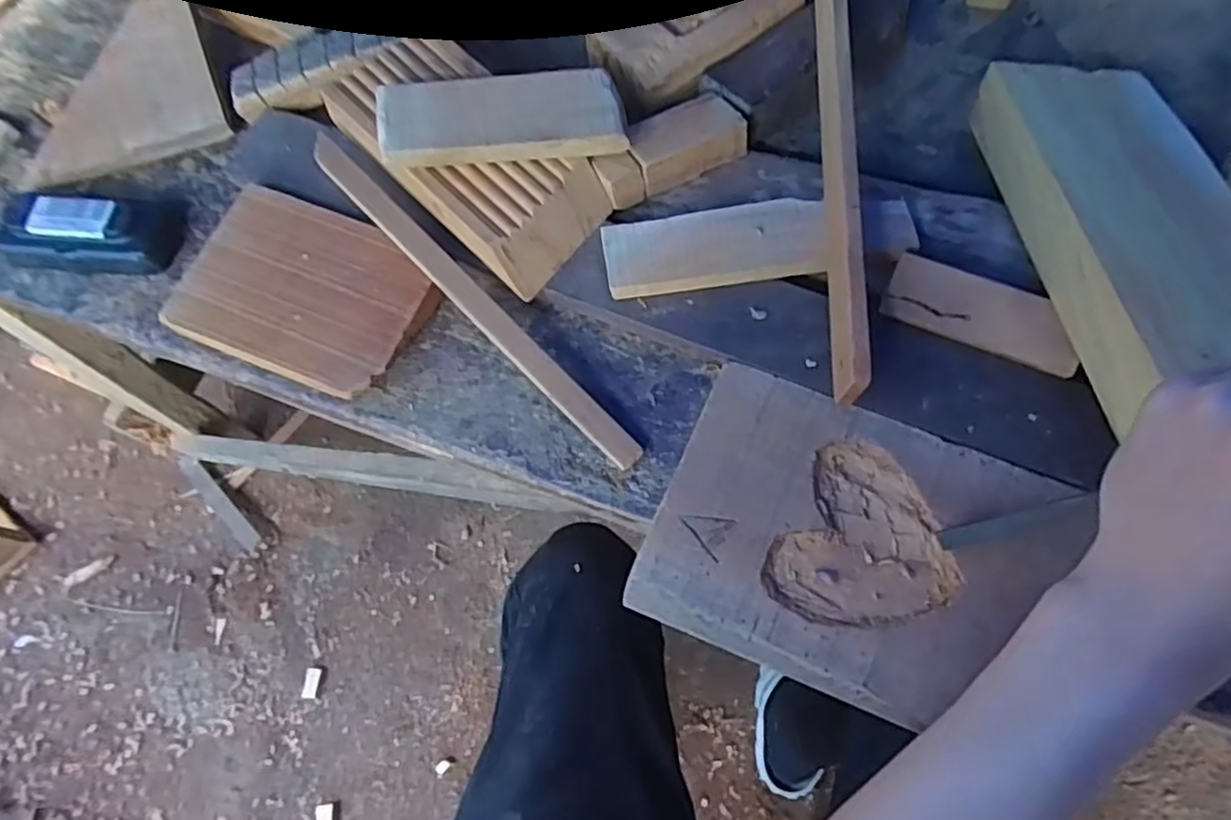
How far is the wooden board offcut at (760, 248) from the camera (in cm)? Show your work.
Endpoints: (605, 264), (914, 223)
True size ≈ 19.1 cm
Size in the image = √((914 − 605)² + (264 − 223)²) = 312 px
Focal length ≈ 720 px
Distance from the camera = focal length × true size ÷ size in the image = 720 × 19.1 ÷ 312 = 44.1 cm
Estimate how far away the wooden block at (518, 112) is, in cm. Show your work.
Endpoints: (375, 127), (622, 111)
True size ≈ 15.0 cm
Size in the image = √((622 − 375)² + (127 − 111)²) = 248 px
Distance from the camera = focal length × true size ÷ size in the image = 720 × 15.0 ÷ 248 = 43.5 cm
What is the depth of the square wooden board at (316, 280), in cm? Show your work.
Endpoints: (200, 250), (414, 335)
True size ≈ 14.3 cm
Size in the image = √((414 − 200)² + (335 − 250)²) = 230 px
Distance from the camera = focal length × true size ÷ size in the image = 720 × 14.3 ÷ 230 = 44.8 cm
